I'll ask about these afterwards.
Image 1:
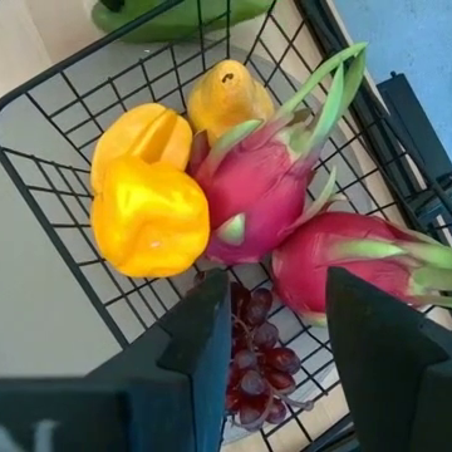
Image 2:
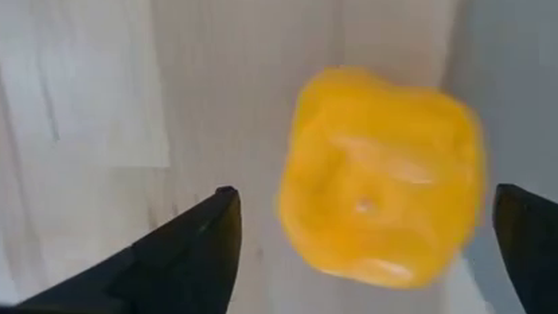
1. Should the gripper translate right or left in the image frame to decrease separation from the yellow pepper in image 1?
left
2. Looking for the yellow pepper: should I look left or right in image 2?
right
